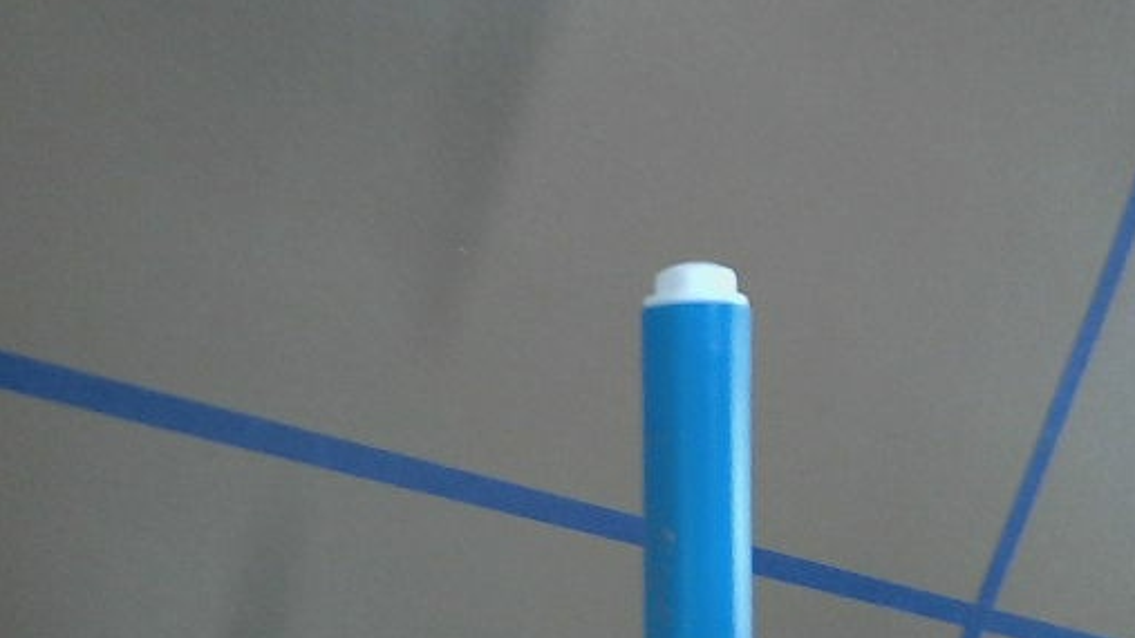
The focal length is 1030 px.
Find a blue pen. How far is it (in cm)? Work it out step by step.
Pixel: (692, 319)
Edges: (644, 588), (747, 587)
Span in pixels = sqrt((747 - 644)^2 + (588 - 587)^2) = 103 px
Actual span: about 1.3 cm
Distance = focal length * actual span / span in pixels = 1030 * 1.3 / 103 = 13.0 cm
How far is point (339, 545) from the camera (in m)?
0.31
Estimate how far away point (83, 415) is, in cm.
28.0
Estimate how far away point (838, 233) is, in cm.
36.1
